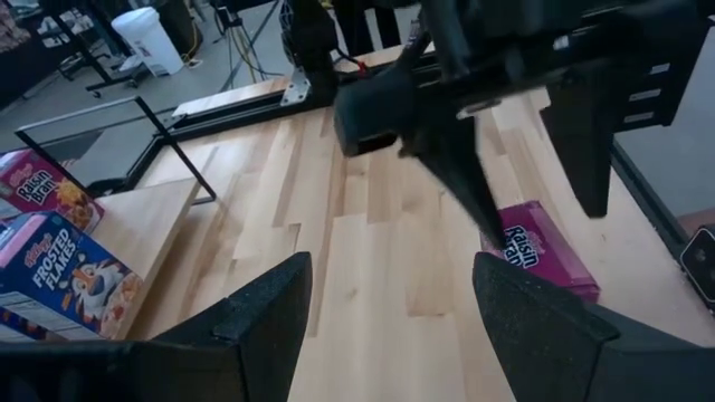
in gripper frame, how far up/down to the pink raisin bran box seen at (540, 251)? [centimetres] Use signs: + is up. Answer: -4.0
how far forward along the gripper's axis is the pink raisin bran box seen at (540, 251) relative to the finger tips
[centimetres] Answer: 8.7
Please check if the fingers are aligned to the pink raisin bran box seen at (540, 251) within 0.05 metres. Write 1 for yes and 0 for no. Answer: 0
